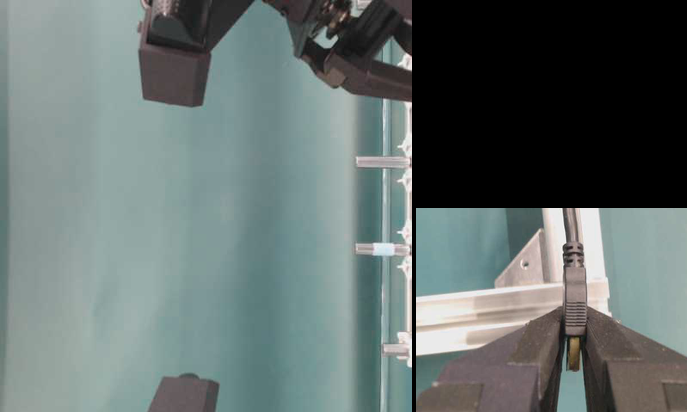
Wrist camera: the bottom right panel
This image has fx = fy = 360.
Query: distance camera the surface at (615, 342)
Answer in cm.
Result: 9.8 cm.
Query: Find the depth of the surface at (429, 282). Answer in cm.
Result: 21.2 cm.
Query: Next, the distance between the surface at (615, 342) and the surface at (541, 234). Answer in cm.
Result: 10.7 cm.
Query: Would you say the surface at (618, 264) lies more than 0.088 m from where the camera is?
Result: Yes.
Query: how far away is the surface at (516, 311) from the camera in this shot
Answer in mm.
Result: 191 mm.
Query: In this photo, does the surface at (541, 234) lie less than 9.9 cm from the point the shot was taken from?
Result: No.
